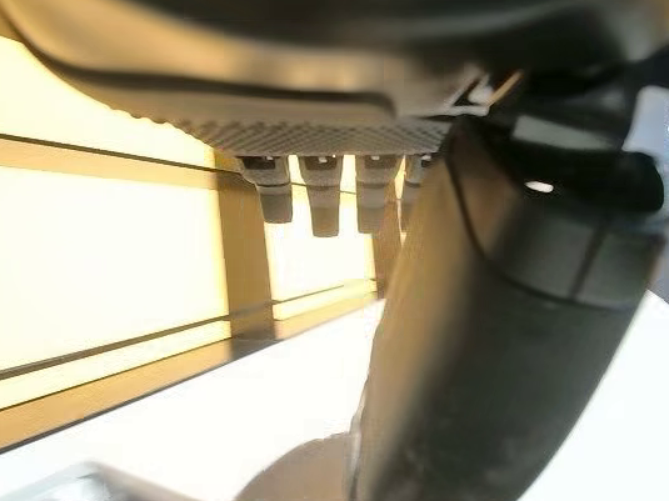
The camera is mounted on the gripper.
Is it the case that pixel (375, 491) lies farther from the camera than pixel (528, 411)?
Answer: Yep
What is the distance between pixel (159, 120) and pixel (384, 346), measured point to point, in cm? Digits only.
Answer: 5.9
what is distance of pixel (374, 401) to the camera
(in cm) Digits only.
Answer: 8.4
How far back from the lens is pixel (225, 30), in cm? Digits only.
Answer: 4.7
What distance separates pixel (410, 461) from pixel (225, 30), in cm? Digits only.
Answer: 8.1
How far away from the viewer does pixel (384, 346) sit, in cm? Digits only.
Answer: 7.8
What is the direct line distance between pixel (528, 411) and pixel (374, 401), in cm? Digits only.
Answer: 3.4
Give me the depth of pixel (410, 461). (in cm) Digits only.
Answer: 7.7
